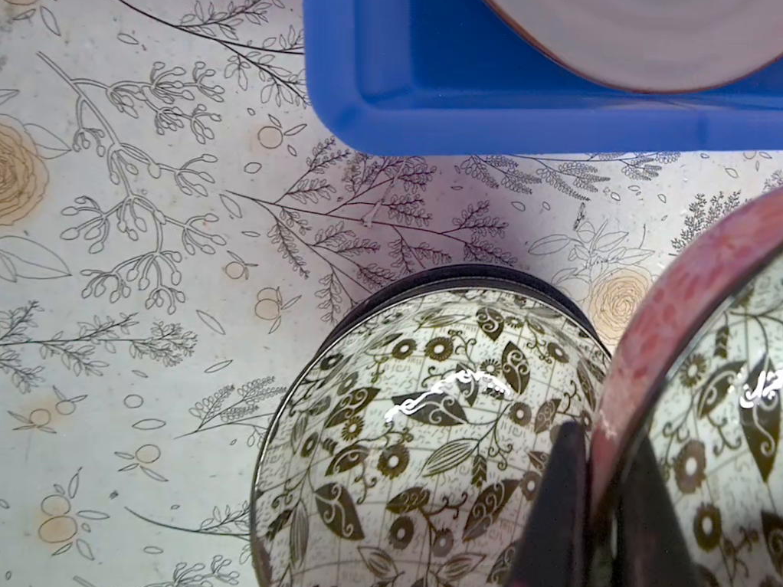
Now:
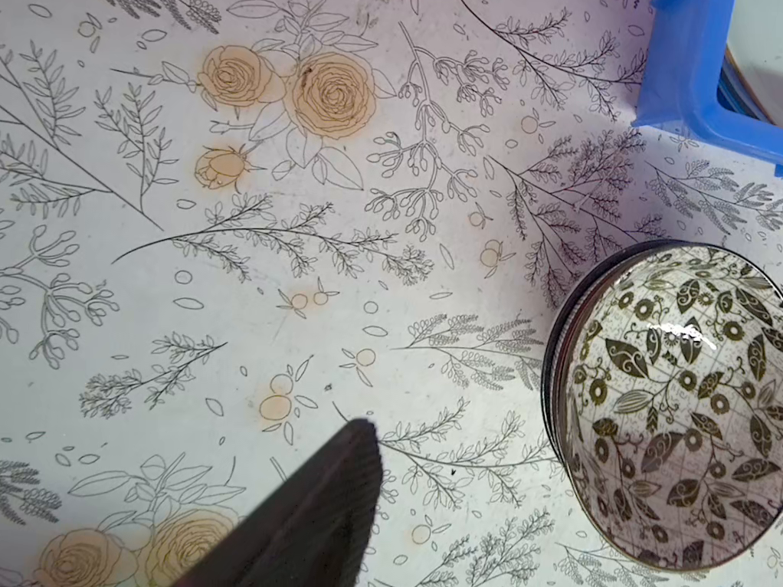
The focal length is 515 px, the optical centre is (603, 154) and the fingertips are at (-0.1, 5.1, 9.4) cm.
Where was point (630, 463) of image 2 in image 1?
[447, 534]
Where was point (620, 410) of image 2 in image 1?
[432, 471]
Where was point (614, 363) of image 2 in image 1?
[415, 419]
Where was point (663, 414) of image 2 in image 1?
[493, 461]
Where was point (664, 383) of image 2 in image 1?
[491, 423]
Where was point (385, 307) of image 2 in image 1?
[152, 396]
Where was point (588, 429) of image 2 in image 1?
[376, 515]
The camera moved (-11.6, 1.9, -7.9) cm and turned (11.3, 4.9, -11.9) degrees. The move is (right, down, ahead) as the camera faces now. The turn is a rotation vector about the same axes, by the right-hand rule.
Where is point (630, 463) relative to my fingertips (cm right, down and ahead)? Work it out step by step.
Match in image 1: (447, 534)
Lens distortion: small
Without the rotation = (447, 534) rotated by (-11.3, -4.9, 11.9) degrees = (256, 682)
Parallax in x = 256 - 630 = -374 px
Pixels from centre = 256 - 603 = -347 px
Depth = (focal length * move right - pixels from centre * move ahead) / parallax = (515 * (-11.6) - (-347) * (-7.9)) / (-374) = (-5974 - 2741.3) / (-374) = -8715.3 / (-374) = 23.3 cm
Right of the camera: about 1.2 cm
Down from the camera: about 13.0 cm
From the fingertips = (right, down, depth) - fingertips = (1.2, 13.0, 23.3) - (-0.1, 5.1, 9.4) = (1.3, 7.9, 13.9) cm
Would closing now pinch that exact spot? no
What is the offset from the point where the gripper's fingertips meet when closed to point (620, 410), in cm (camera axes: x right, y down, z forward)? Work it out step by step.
Match in image 1: (432, 471)
Lens distortion: small
Without the rotation = (432, 471) rotated by (-11.3, -4.9, 11.9) degrees = (263, 591)
Parallax in x = 263 - 620 = -357 px
Pixels from centre = 263 - 603 = -340 px
Depth = (focal length * move right - pixels from centre * move ahead) / parallax = (515 * (-11.6) - (-340) * (-7.9)) / (-357) = (-5974 - 2686) / (-357) = -8660 / (-357) = 24.3 cm
Right of the camera: about 0.8 cm
Down from the camera: about 11.2 cm
From the fingertips = (right, down, depth) - fingertips = (0.8, 11.2, 24.3) - (-0.1, 5.1, 9.4) = (0.9, 6.1, 14.9) cm
Would closing now pinch that exact spot? no
